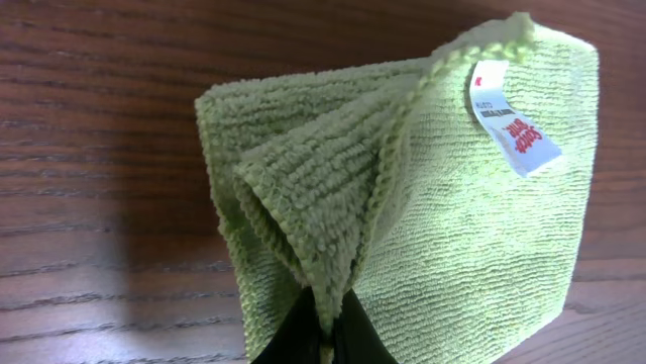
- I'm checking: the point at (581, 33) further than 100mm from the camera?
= Yes.
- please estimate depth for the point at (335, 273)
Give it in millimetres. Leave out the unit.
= 74
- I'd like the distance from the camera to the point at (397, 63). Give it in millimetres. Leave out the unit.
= 130
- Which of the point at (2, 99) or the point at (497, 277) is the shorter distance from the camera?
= point at (2, 99)
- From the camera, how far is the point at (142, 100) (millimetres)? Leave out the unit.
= 102
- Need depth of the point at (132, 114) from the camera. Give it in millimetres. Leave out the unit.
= 101
